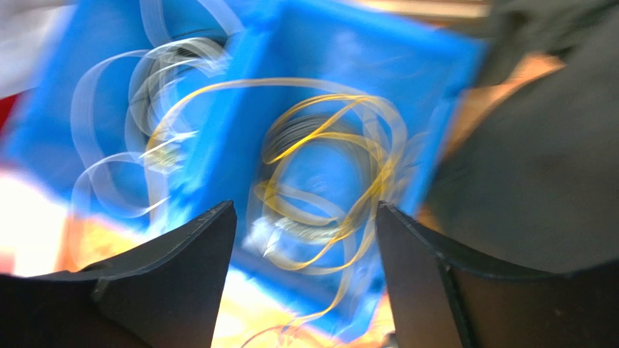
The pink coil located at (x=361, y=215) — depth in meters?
not visible
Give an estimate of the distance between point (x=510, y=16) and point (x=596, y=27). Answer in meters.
0.056 meters
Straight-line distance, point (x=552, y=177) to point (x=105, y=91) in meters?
0.351 meters
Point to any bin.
(x=356, y=58)
